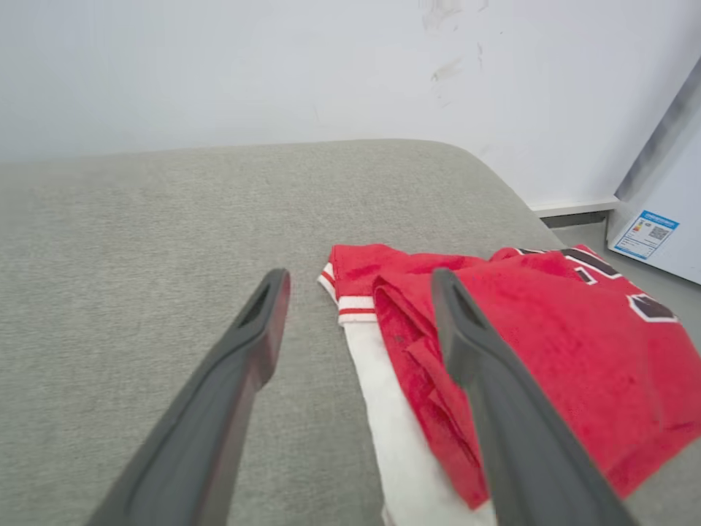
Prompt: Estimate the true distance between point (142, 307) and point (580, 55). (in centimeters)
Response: About 72.4 cm.

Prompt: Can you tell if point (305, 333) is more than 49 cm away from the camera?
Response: No.

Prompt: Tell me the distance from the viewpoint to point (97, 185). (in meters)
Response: About 0.308 m.

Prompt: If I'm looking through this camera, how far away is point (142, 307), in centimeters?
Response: About 21.2 cm.

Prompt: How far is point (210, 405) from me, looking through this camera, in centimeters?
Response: About 6.6 cm.

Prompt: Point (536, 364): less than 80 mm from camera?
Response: No.

